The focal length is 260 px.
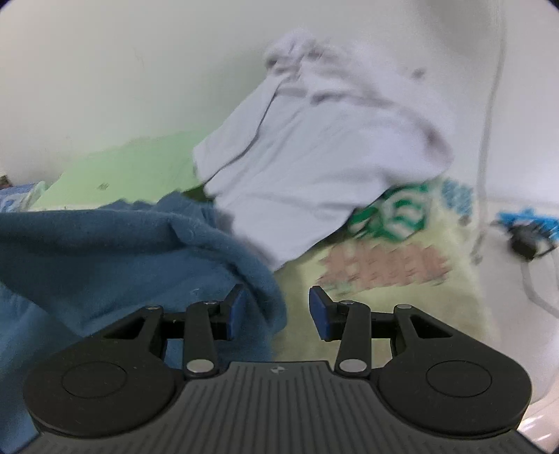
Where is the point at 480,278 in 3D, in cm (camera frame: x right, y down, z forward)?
(33.6, 8.3, 33.5)

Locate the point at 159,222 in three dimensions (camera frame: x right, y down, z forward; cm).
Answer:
(-8.0, -0.4, 15.9)

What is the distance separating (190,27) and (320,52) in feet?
0.875

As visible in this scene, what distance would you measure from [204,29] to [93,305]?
18.66 inches

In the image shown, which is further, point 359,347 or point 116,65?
point 116,65

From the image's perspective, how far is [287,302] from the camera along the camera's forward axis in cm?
20.3

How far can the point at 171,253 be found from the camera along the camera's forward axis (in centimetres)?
16.3

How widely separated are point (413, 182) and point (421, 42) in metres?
0.333

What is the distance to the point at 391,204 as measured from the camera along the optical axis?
0.743 feet

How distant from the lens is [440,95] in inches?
15.19

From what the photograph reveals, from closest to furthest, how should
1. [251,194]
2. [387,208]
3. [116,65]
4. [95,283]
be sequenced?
[95,283]
[387,208]
[251,194]
[116,65]

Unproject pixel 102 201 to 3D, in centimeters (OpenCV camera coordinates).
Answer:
(-29.5, -4.5, 35.7)

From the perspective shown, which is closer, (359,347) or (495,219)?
(359,347)

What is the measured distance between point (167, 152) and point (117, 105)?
203 millimetres

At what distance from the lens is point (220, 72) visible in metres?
0.417

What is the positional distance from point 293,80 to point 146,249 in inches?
10.21

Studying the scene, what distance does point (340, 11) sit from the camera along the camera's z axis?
1.048 feet

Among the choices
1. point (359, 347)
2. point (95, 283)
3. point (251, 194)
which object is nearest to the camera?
point (359, 347)

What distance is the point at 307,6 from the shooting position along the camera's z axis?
321mm

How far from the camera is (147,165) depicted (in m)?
0.430

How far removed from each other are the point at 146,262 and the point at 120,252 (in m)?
0.021

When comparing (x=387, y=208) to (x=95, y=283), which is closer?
(x=95, y=283)

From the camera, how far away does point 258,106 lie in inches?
11.91
